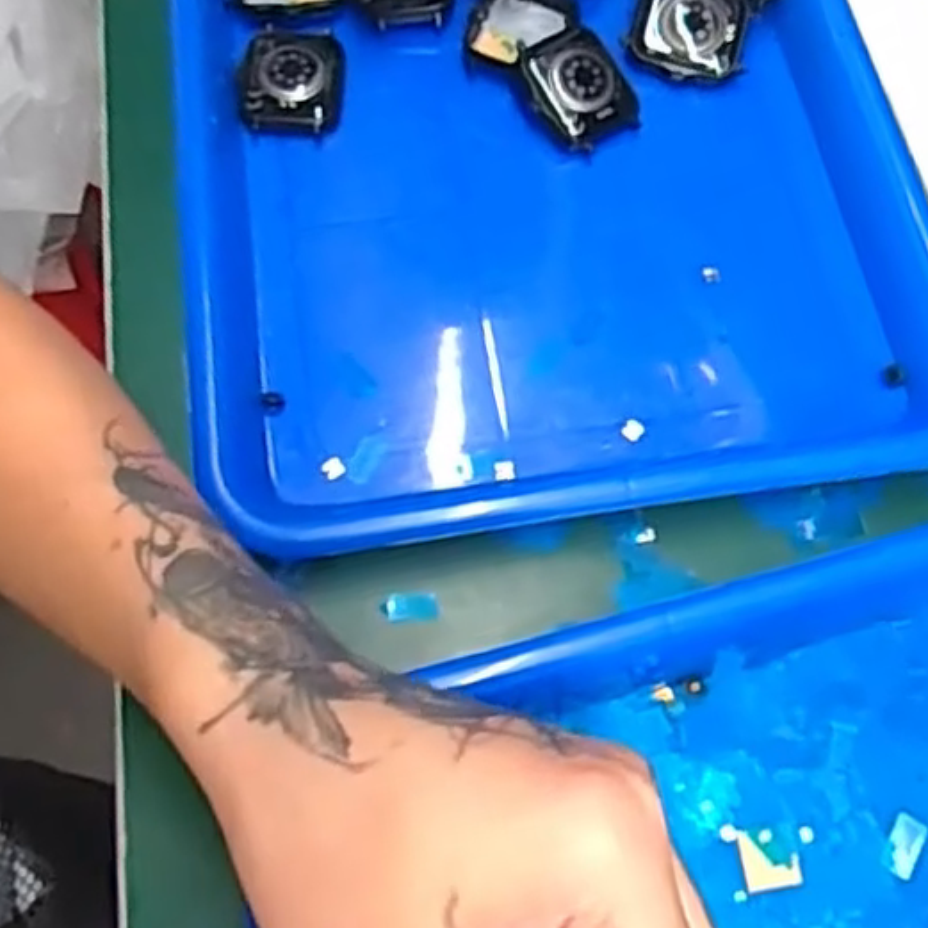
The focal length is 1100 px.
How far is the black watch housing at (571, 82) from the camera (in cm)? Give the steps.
Endpoints: (549, 39), (600, 142)
Actual size ≈ 4.3 cm
Size in the image = √((600 − 549)² + (142 − 39)²) = 115 px
Distance from the camera = focal length × actual size ÷ size in the image = 1100 × 4.3 ÷ 115 = 41.1 cm
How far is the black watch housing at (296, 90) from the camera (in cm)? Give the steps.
Endpoints: (235, 84), (344, 84)
Actual size ≈ 4.1 cm
Size in the image = 344 − 235 = 109 px
Distance from the camera = focal length × actual size ÷ size in the image = 1100 × 4.1 ÷ 109 = 41.4 cm
